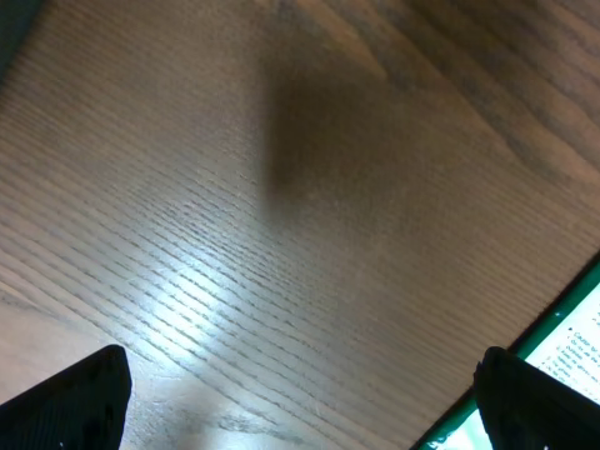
- the depth at the spot at (263, 71)? I need it in inches. Just the number.
= 7.2
- 3 inches: is the spot at (559, 80) farther than that from the camera?
= Yes.
- how about the spot at (24, 221), is it farther than 5.2 inches from the camera
= Yes.
- What's the z-distance of the spot at (113, 291) from the camera? I need it in inches. Just the number.
= 7.8
- What's the range from the camera to the spot at (195, 189)? I need it in inches. Just the number.
= 7.5
- Say how far the spot at (24, 221) is from the spot at (195, 189). I need it in inches. Just the number.
= 3.3
